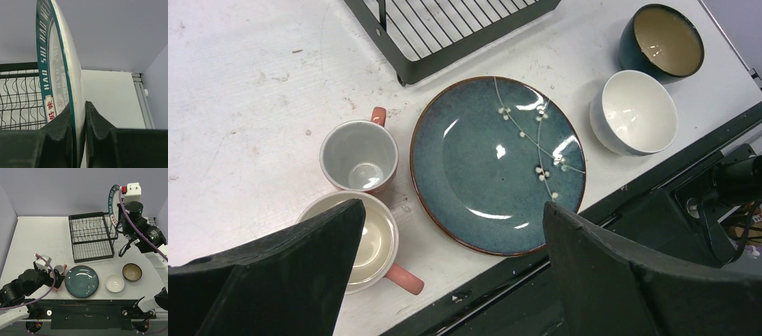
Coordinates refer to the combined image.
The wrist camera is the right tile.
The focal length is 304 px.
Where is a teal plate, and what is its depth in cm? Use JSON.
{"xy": [497, 165], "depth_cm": 36.4}
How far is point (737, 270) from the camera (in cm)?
44.2
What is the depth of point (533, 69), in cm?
45.1
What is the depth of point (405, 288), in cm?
25.5
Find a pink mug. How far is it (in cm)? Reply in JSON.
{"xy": [357, 155], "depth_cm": 33.1}
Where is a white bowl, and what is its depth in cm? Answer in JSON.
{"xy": [634, 112], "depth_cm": 43.6}
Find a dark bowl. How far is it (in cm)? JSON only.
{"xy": [662, 39], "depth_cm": 47.6}
